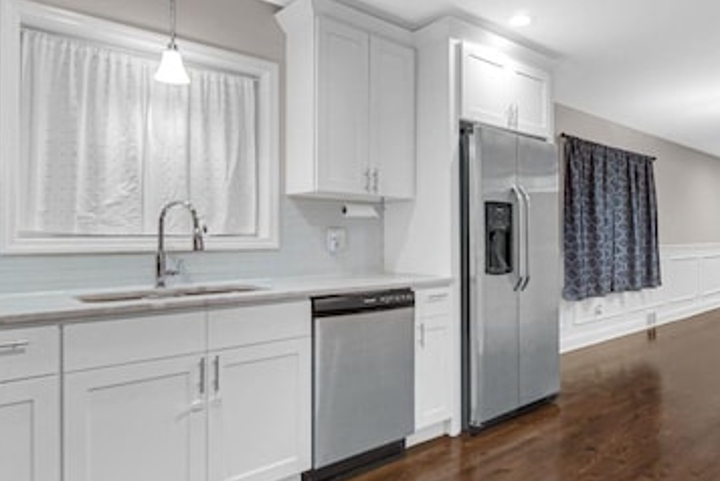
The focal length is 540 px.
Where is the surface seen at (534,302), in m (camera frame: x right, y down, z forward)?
(1.16, 0.40, 3.45)

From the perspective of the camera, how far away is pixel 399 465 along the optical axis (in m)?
2.78

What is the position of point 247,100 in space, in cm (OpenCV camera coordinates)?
(-59, -77, 308)

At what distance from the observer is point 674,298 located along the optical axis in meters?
6.72

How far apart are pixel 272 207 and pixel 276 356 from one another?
3.19 ft

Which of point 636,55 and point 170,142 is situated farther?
point 636,55

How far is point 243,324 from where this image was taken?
234cm

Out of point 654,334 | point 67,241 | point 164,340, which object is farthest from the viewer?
point 654,334

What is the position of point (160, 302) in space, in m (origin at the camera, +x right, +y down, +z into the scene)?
(-0.72, 0.23, 2.15)

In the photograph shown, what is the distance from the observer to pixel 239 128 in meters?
3.05

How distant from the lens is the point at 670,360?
15.2 feet

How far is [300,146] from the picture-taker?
3.04 meters

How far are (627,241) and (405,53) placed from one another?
376cm

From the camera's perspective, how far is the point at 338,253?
3370 mm

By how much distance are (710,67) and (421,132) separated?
250cm

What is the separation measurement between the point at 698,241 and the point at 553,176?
5.23m

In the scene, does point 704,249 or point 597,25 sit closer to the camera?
point 597,25

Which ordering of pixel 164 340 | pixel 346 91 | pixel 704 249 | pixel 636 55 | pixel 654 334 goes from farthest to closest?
pixel 704 249, pixel 654 334, pixel 636 55, pixel 346 91, pixel 164 340

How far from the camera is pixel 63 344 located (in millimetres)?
1967

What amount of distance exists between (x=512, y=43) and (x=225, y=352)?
2.59 m

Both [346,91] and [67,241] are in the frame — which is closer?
[67,241]

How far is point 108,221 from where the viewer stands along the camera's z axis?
2.68 meters

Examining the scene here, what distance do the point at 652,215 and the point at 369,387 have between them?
4880mm
